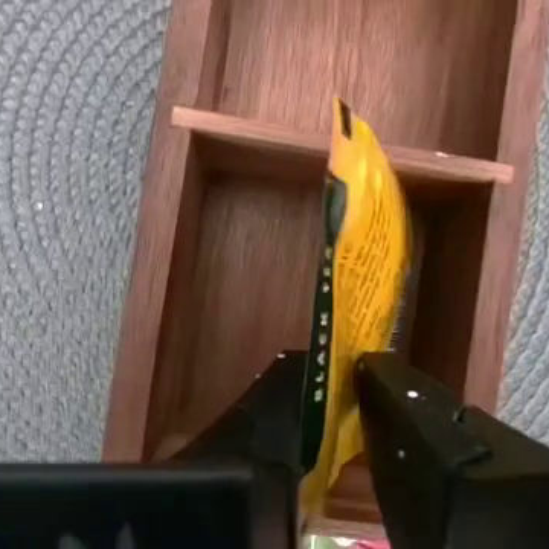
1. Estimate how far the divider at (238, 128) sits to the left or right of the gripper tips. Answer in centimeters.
2.1 centimeters to the left.
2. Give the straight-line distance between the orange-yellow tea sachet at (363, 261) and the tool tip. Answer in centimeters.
Around 3.1 centimeters.
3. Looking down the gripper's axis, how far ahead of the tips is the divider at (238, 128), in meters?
Around 0.017 meters.
